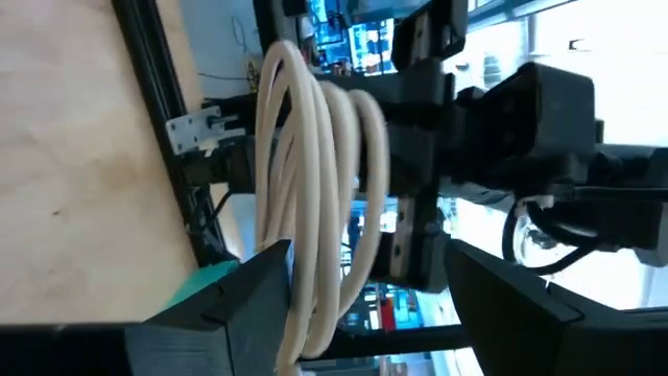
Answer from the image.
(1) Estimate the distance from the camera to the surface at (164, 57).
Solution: 503 mm
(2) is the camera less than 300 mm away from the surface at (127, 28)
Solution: nope
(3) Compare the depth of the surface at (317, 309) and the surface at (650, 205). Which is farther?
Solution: the surface at (650, 205)
